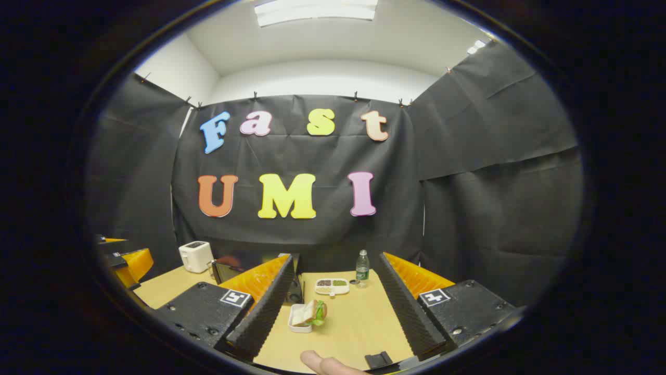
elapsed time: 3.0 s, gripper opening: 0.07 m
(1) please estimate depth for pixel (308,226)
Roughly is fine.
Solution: 985 mm
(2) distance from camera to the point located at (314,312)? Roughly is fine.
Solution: 356 mm
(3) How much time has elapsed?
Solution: The elapsed time is 3.0 s.
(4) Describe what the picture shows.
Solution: A fisheye view from a gripper shows a light wooden table with a few items on it, surrounded by black curtains with colorful letters on the back one.
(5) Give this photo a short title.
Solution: Gripper view of a tabletop
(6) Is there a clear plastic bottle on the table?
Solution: Yes, a clear bottle is standing on the table.
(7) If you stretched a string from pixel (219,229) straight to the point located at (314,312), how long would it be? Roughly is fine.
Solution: 819 mm
